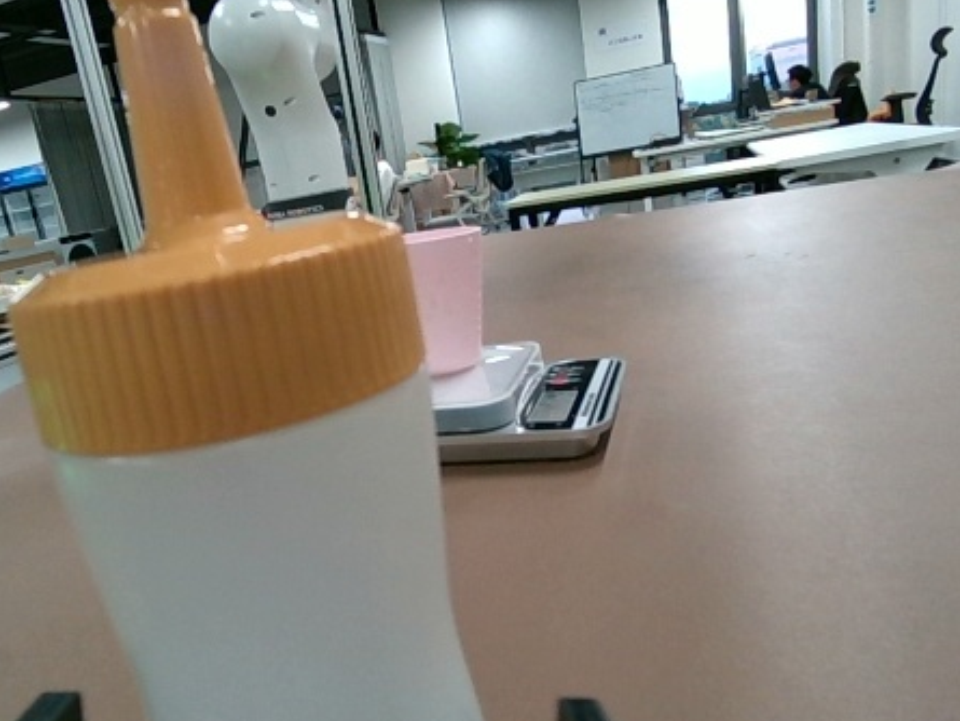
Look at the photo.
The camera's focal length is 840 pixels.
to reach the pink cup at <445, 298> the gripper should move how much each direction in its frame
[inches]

right: 2.0, then up: 3.4, then forward: 13.5

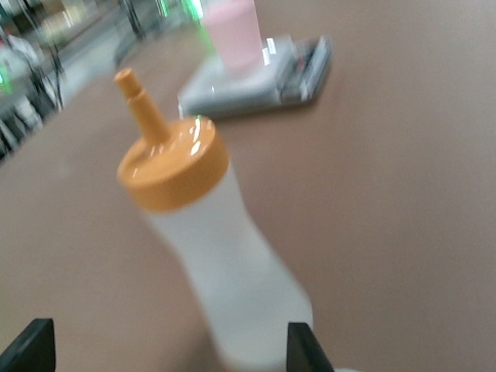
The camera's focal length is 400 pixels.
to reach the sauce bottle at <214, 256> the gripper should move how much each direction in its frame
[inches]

right: 0.7, then up: 0.7, then forward: 1.7

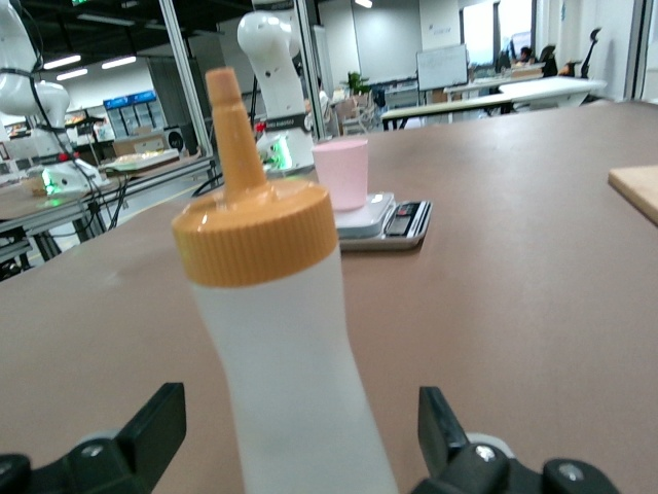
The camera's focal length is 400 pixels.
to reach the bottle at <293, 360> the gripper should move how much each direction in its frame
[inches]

left: 0.1, then up: 1.1, then back: 1.4

